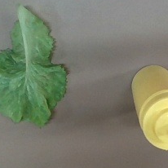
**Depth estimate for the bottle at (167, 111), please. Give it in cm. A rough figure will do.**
About 32 cm.

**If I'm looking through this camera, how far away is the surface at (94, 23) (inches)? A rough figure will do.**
Looks like 18 in.

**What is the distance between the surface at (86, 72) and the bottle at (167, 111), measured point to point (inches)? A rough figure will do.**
Just about 8 in.

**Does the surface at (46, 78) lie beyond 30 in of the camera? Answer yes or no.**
No.

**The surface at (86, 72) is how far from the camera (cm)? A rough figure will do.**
Its depth is about 49 cm.

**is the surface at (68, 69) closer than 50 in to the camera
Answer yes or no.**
Yes.

